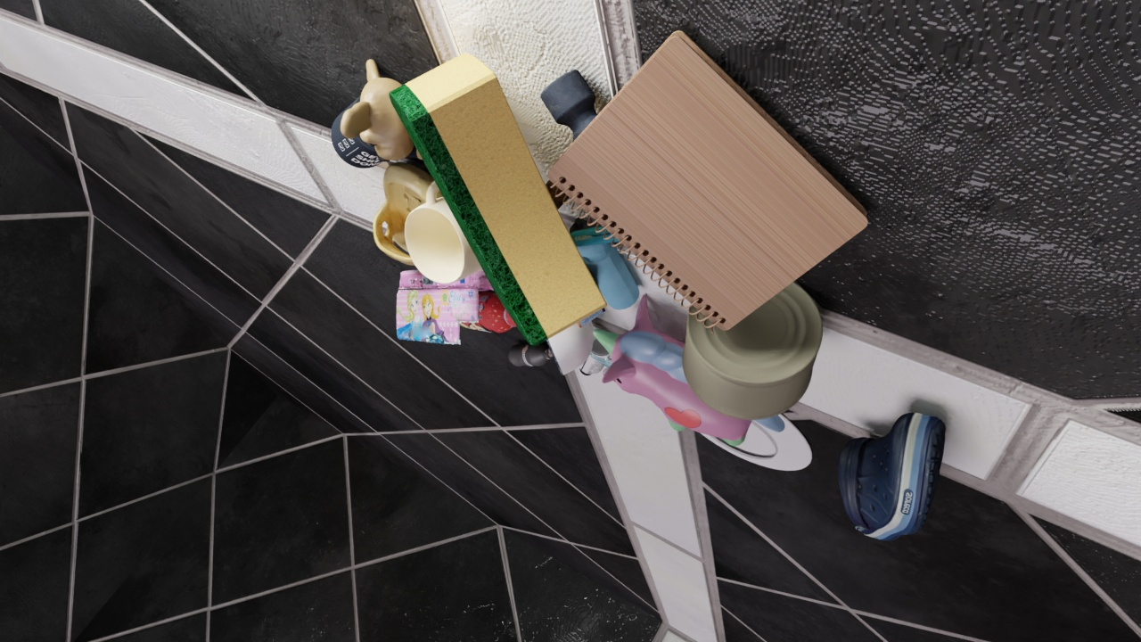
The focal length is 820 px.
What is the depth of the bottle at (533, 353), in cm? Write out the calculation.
Edge pixels: (508, 355), (553, 355)
Actual size across the view ~ 7.1 cm
Apparent size = 553 - 508 = 45 px
Depth = focal length * actual size / apparent size = 820 * 7.1 / 45 = 129.4 cm
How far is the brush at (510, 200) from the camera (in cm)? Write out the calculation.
Edge pixels: (432, 68), (571, 326)
Actual size across the view ~ 27.0 cm
Apparent size = sqrt((571 - 432)**2 + (326 - 68)**2) = 293 px
Depth = focal length * actual size / apparent size = 820 * 27.0 / 293 = 75.6 cm
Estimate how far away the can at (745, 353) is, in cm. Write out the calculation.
Edge pixels: (684, 345), (820, 345)
Actual size across the view ~ 13.1 cm
Apparent size = 820 - 684 = 136 px
Depth = focal length * actual size / apparent size = 820 * 13.1 / 136 = 79.0 cm
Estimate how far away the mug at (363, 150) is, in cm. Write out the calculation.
Edge pixels: (332, 121), (421, 169)
Actual size across the view ~ 11.6 cm
Apparent size = sqrt((421 - 332)**2 + (169 - 121)**2) = 101 px
Depth = focal length * actual size / apparent size = 820 * 11.6 / 101 = 94.2 cm
